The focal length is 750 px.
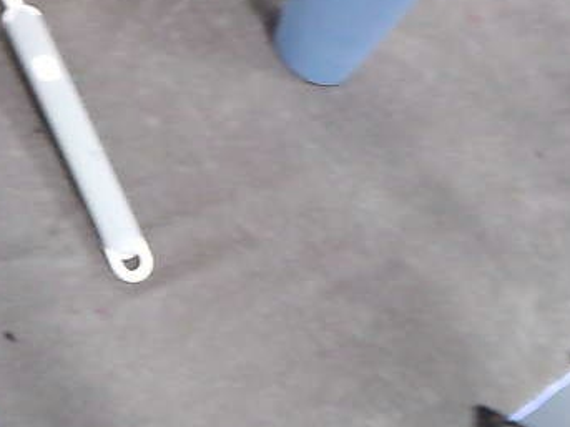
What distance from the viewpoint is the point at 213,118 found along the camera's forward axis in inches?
17.61

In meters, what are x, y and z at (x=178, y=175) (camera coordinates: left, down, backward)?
(0.058, -0.021, -0.412)

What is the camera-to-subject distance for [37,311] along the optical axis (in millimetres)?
333

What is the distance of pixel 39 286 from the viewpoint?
340 millimetres

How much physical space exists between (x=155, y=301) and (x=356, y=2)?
213mm

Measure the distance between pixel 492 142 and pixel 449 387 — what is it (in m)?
0.205

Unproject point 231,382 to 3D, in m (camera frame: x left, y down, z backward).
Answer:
(0.025, 0.081, -0.353)

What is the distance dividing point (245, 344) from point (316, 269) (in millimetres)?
68

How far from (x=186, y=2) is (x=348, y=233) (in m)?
0.187

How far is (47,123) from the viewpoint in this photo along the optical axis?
0.396 m

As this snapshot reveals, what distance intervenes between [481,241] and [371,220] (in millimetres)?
76

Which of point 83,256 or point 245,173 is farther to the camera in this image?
point 245,173

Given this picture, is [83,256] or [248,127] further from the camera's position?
[248,127]

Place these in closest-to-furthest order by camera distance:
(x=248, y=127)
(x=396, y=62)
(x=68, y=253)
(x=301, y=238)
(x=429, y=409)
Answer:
1. (x=68, y=253)
2. (x=429, y=409)
3. (x=301, y=238)
4. (x=248, y=127)
5. (x=396, y=62)

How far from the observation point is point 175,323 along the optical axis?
359 mm

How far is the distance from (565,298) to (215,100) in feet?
0.814

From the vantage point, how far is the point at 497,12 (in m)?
0.639

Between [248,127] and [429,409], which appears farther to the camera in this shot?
[248,127]

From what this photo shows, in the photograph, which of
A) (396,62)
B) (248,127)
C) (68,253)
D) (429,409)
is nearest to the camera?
(68,253)

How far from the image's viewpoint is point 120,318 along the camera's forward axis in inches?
13.72

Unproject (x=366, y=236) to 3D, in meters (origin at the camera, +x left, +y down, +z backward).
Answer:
(-0.047, 0.014, -0.443)

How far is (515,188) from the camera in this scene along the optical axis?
1.716 ft

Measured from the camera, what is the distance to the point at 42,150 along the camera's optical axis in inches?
15.18
